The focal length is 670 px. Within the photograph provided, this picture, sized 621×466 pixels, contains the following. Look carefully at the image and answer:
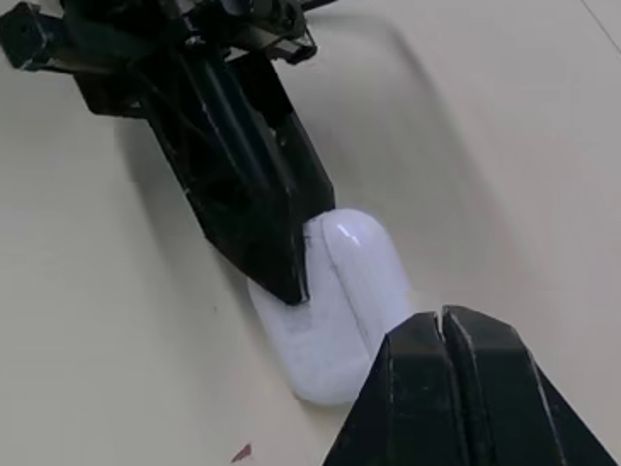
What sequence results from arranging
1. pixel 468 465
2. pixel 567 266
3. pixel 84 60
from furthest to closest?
pixel 567 266, pixel 84 60, pixel 468 465

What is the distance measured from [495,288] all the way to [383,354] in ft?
0.528

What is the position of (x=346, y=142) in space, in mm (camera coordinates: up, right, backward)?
(35, 14, -257)

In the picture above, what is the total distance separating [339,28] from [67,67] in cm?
14.5

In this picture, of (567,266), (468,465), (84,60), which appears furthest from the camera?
(567,266)

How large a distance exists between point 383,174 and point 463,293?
2.20 inches

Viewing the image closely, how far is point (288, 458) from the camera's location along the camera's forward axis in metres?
0.187

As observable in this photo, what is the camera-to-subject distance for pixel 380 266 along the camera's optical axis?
0.190 meters

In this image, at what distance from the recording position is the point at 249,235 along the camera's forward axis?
0.189 m

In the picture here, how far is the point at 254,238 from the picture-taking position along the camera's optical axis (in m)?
0.189

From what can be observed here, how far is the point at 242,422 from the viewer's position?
191 mm

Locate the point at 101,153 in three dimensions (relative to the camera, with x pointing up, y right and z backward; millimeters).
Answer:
(26, -70, -237)

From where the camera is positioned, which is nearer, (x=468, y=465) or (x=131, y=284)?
(x=468, y=465)

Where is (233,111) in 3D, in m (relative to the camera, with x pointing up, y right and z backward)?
(0.032, -0.020, -0.184)

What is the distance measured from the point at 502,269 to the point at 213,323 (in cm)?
10.4

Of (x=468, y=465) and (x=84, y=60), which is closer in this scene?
(x=468, y=465)

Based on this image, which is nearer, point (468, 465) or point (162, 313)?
point (468, 465)

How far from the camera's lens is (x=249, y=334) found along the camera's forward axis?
206 millimetres

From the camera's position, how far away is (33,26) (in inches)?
6.37

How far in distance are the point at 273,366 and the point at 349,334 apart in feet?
0.089

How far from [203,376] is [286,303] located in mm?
33

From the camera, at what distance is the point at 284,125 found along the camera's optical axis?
211 mm

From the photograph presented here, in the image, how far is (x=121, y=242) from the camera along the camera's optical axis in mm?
219
